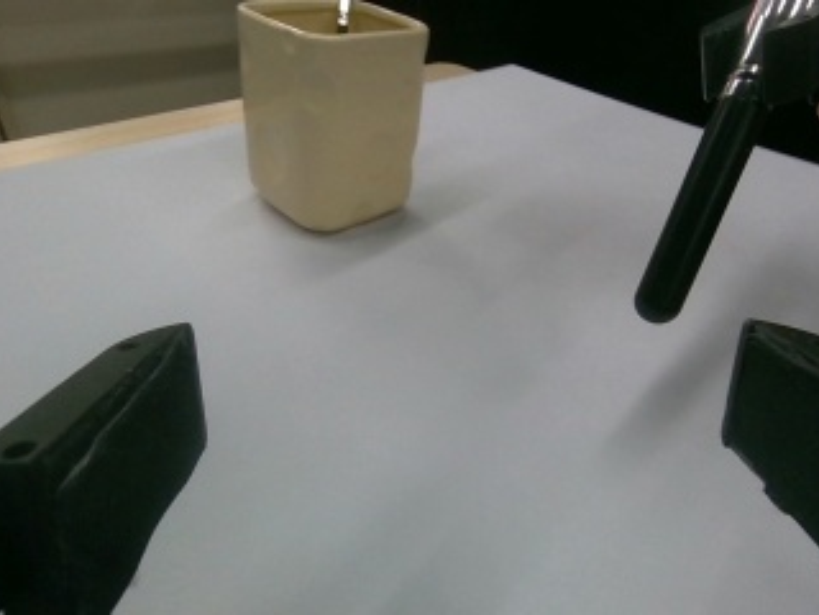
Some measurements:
1. Which statement about distance from the camera is true: the cup is nearer or the black handle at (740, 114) is nearer?
The black handle is nearer
2. Were both items moved onto the same ray from the camera without changing their distances, which would be the occluded one, the cup or the black handle?
The cup
3. If the black handle were shoved sideways into the cup, which side of the black handle would take the hit, left or right, as the camera sees it?
Left
4. If this photo were flipped horizontally, which side of the cup would the black handle appear on, left or right?
Left
